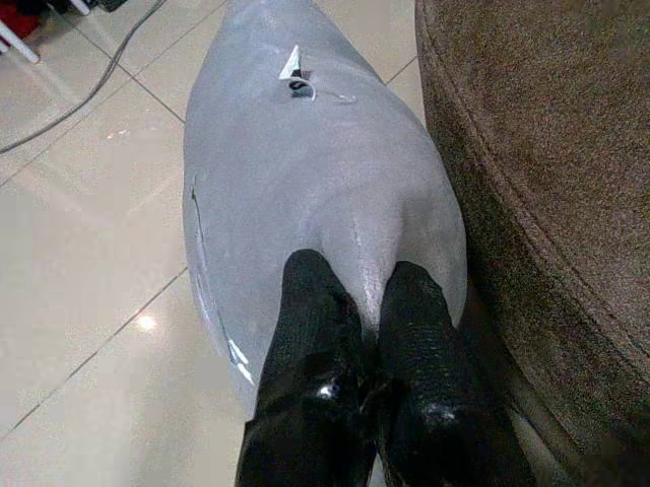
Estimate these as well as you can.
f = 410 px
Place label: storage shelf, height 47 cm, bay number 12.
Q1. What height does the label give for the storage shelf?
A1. The label gives a height of 47 cm.

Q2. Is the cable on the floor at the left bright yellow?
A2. No, the cable on the floor is grey.

Q3. Measure the straight-line distance from the white tag at [294, 63] to pixel [70, 373]. Give it in mm. Return JSON.
A3. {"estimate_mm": 629}

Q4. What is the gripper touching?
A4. A grey, rounded, fabric-like object

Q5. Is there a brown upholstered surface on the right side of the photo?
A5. Yes, there is.

